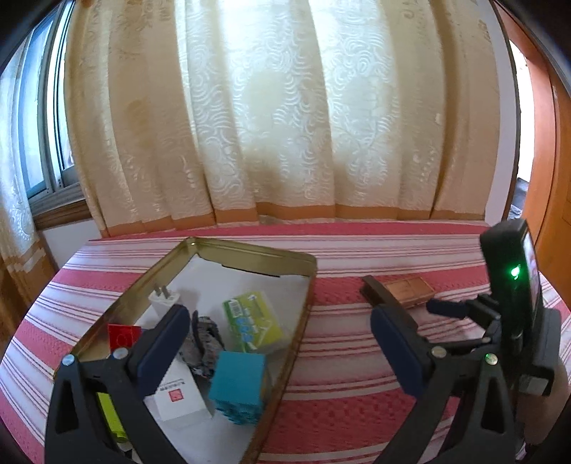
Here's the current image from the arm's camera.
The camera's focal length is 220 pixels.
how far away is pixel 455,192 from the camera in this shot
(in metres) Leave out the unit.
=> 0.401
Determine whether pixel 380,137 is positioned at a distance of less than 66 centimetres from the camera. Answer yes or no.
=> Yes
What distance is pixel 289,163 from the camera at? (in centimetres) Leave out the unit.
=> 37.5
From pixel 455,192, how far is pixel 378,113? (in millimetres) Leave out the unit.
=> 295
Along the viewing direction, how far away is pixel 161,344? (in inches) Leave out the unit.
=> 3.1
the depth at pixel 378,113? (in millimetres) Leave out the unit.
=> 313
